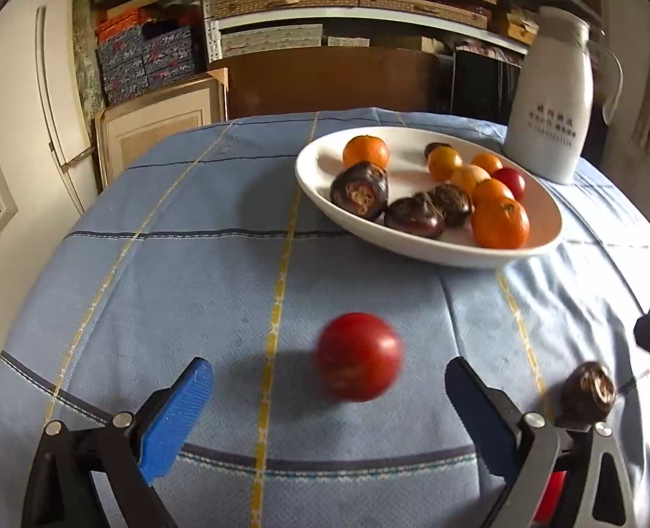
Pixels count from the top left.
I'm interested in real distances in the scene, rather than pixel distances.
The vector from point (x=281, y=164) to point (x=227, y=494) has a length of 31.9 cm.
The vector from point (x=521, y=94) to point (x=269, y=388) has a length of 50.2 cm.
The vector from point (x=233, y=106) to point (x=495, y=133) has a length of 92.1 cm.
Between point (x=281, y=164) and point (x=341, y=181), the one that comes first in depth is point (x=341, y=181).
The depth of point (x=495, y=133) is 46.3 cm.
